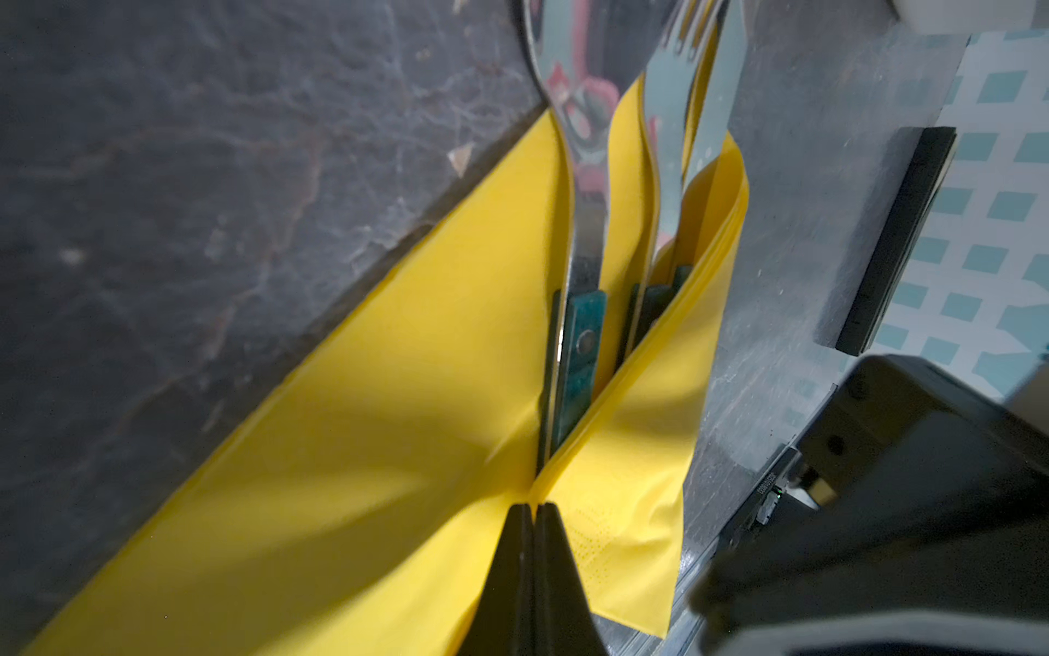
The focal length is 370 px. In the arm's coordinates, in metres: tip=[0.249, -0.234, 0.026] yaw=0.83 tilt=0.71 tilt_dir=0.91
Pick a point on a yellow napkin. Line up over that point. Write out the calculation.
Yellow napkin: pixel (322, 545)
Going straight down, the gripper lands at: (500, 497)
Gap right in the picture ≈ -0.042 m
Gap up in the picture ≈ 0.016 m (measured in the arm's xy plane; from this camera angle, the point appears below the landing spot)
Picture right, in the arm's axes = (cos(yaw), sin(yaw)) = (cos(0.83), sin(0.83)) = (0.675, 0.738)
Picture up, in the arm's axes = (-sin(yaw), cos(yaw)) = (-0.738, 0.675)
Move = gap right · picture right + gap up · picture up = -0.042 · (0.675, 0.738) + 0.016 · (-0.738, 0.675) = (-0.040, -0.020) m
New position = tip + move = (0.249, -0.234) + (-0.040, -0.020) = (0.209, -0.254) m
Length of the move = √((-0.040)² + (-0.020)²) = 0.045 m
Lined up already (within 0.02 m)? 0.045 ≥ 0.02, so no
